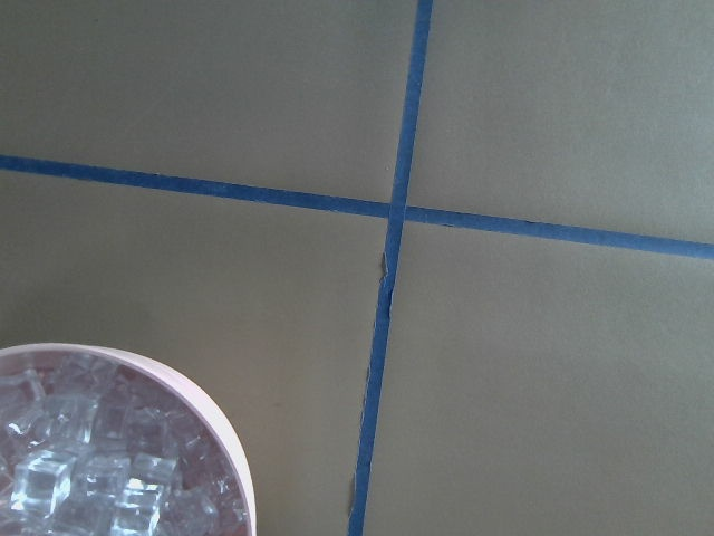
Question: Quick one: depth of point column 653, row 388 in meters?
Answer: 0.348

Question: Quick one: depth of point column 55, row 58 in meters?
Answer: 0.351

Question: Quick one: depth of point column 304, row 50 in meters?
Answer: 0.350

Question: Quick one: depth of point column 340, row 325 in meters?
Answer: 0.349

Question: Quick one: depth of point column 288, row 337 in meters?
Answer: 0.350

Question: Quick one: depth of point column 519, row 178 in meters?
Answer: 0.348

